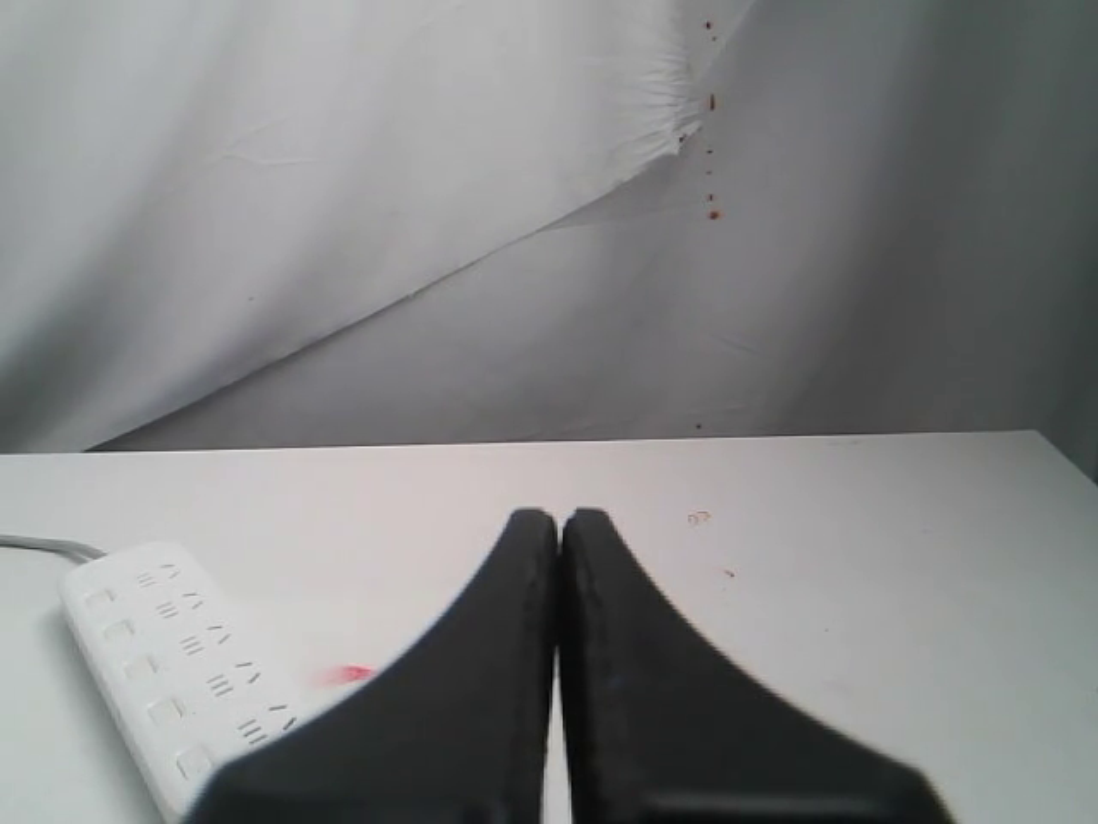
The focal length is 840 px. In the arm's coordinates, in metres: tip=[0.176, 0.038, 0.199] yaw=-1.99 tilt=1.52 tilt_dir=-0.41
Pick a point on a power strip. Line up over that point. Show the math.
Power strip: at (163, 661)
Where the gripper would land: below the picture
Offset right in the picture: about -0.206 m
Offset up in the picture: about 0.241 m
Picture right, in the arm's axes = (cos(yaw), sin(yaw)) = (cos(-1.99), sin(-1.99)) = (-0.407, -0.913)
Picture up, in the arm's axes = (-sin(yaw), cos(yaw)) = (0.913, -0.407)
Move = offset right * picture right + offset up * picture up = -0.206 * (-0.407, -0.913) + 0.241 * (0.913, -0.407) = (0.304, 0.090) m
Goal = tip + move = (0.176, 0.038) + (0.304, 0.090) = (0.480, 0.128) m
Distance to move = sqrt(0.304^2 + 0.090^2) = 0.317 m
Lined up before the move (within 0.02 m)? 0.317 >= 0.02, so no
